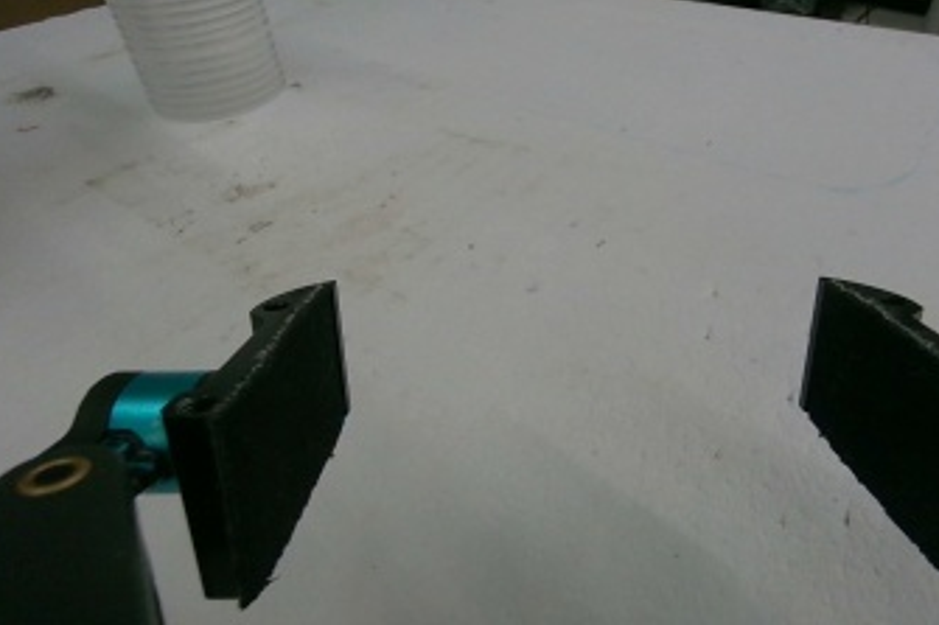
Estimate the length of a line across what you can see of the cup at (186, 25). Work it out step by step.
Physical size: about 6.6 cm
Opposite edges: (127, 44), (261, 2)
Size in pixels = sqrt((261 - 127)^2 + (44 - 2)^2) = 140 px
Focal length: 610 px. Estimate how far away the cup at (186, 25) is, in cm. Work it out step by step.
Depth = focal length * physical size / size in pixels = 610 * 6.6 / 140 = 28.8 cm
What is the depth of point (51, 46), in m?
0.43
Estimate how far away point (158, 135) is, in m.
0.30
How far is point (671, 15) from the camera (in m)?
0.40
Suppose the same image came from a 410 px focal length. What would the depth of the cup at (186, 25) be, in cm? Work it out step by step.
Depth = focal length * physical size / size in pixels = 410 * 6.6 / 140 = 19.3 cm
